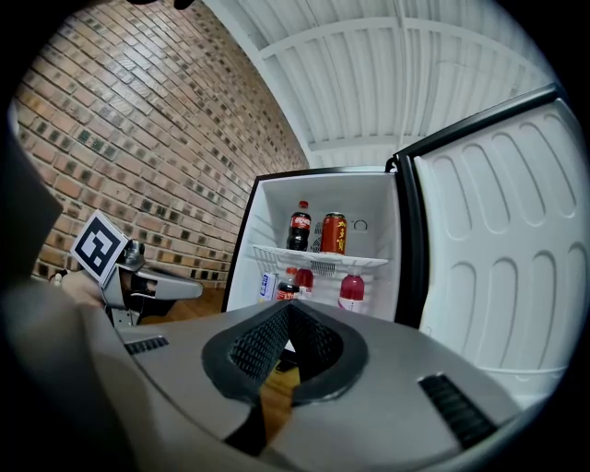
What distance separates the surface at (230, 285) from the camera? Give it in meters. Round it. About 0.34 meters.
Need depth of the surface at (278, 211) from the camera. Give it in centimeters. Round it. That's 51 centimeters.
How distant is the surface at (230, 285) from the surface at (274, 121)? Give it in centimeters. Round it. I'd say 135 centimeters.
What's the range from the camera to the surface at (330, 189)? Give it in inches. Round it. Its depth is about 15 inches.
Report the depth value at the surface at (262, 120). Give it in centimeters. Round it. It's roughly 92 centimeters from the lens.
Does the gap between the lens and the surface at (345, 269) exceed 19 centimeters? yep
